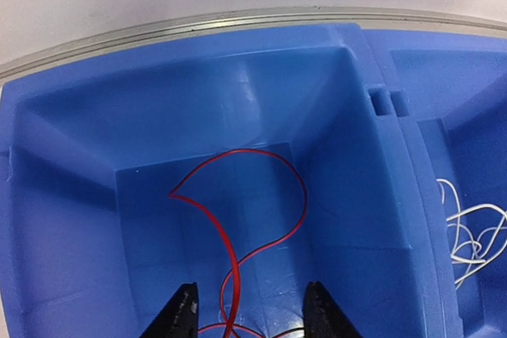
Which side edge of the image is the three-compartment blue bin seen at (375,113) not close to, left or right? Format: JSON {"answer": "left"}
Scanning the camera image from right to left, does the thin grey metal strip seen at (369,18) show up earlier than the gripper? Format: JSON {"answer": "yes"}
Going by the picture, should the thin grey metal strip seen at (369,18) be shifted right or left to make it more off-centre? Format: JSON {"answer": "right"}
